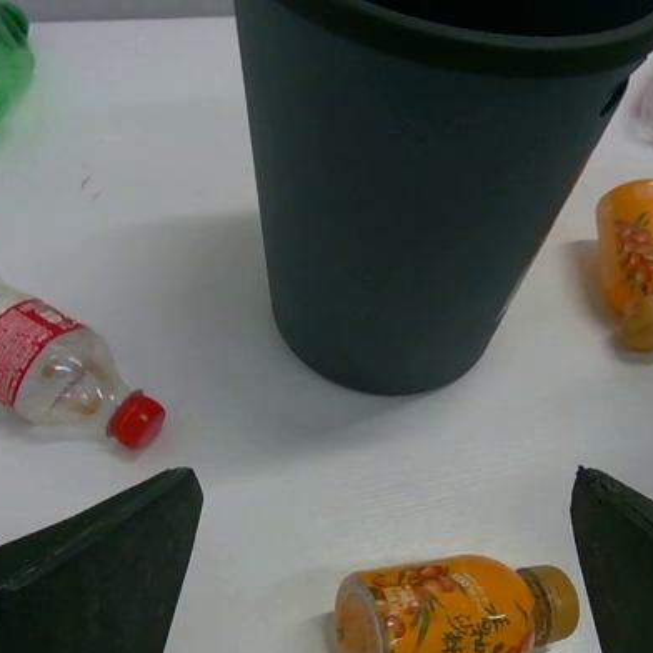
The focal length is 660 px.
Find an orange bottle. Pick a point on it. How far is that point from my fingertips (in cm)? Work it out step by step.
Where the fingertips would meet: at (378, 482), depth ≈ 14.9 cm
Orange bottle: at (432, 628), depth ≈ 28.7 cm
Forward = object depth − fingertip depth = 28.7 − 14.9 = 13.8 cm
Right of the fingertips ≈ 1.7 cm
Down from the fingertips ≈ 8.2 cm
Total distance = √(forward² + right² + down²) = √(13.8² + 1.7² + 8.2²) = 16.1 cm
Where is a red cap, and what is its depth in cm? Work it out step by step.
Position in the image: (137, 423)
Edge pixels: (123, 443), (152, 399)
Span in pixels = √((152 − 123)² + (443 − 399)²) = 53 px
Physical span ≈ 2.9 cm
Depth = focal length × physical span / span in pixels = 660 × 2.9 / 53 = 36.1 cm
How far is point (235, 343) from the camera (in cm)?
42.2
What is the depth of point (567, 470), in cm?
41.0
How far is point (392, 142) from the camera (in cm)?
25.1
